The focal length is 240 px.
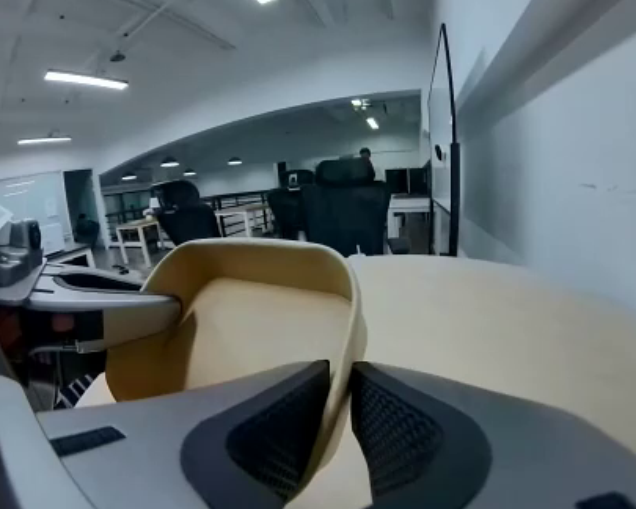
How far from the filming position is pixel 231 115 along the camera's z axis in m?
3.27

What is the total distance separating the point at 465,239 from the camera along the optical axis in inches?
73.56

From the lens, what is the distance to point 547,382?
214mm

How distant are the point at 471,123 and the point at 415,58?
161.7 cm

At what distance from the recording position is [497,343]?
31.4 centimetres

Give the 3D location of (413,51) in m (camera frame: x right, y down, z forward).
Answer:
(1.135, -2.539, 2.189)

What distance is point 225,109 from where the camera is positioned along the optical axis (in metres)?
3.27

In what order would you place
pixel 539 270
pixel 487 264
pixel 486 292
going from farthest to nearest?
pixel 539 270, pixel 487 264, pixel 486 292

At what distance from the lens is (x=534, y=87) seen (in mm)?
547

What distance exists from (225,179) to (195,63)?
106.76 inches

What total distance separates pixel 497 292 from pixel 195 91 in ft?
15.67

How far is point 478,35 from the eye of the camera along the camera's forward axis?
2.194 feet

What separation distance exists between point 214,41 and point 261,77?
938 millimetres

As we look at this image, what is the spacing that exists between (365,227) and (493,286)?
859mm

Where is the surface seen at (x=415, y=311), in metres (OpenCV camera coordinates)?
(0.196, 0.120, 0.451)

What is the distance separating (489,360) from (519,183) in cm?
96.3

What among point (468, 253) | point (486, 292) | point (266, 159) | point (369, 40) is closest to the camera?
point (486, 292)

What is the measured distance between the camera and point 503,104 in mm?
855

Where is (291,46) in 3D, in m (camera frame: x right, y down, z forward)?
(-0.458, -2.927, 2.659)

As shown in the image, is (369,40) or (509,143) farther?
(369,40)

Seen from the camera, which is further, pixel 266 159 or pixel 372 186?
pixel 266 159

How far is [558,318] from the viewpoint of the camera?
0.31m
